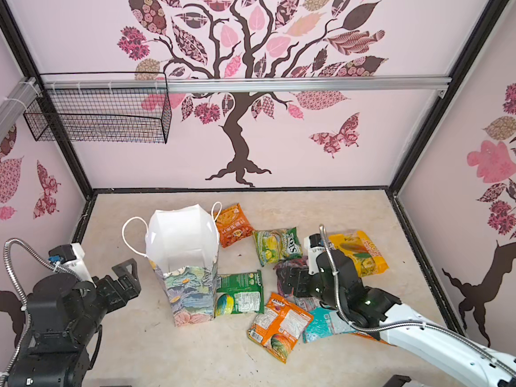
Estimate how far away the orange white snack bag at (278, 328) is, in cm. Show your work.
Actual size ≈ 12.4 cm
Endpoints: (258, 315), (299, 340)
Apparent size = sqrt((299 - 258)^2 + (340 - 315)^2) = 48 px
Focal length ≈ 320 px
Distance = focal length * actual size / apparent size = 320 * 12.4 / 48 = 82.7 cm
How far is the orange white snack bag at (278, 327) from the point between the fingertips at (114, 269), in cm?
45.6
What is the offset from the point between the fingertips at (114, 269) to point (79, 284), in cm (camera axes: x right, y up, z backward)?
2.3, 1.0, 20.3
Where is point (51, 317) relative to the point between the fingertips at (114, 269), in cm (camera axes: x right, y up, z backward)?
-0.2, -2.8, 23.1
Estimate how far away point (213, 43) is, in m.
0.867
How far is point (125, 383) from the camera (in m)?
0.804
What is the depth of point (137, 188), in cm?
127.5
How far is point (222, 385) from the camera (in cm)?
80.8
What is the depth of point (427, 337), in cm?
50.7
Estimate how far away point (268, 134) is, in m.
1.107
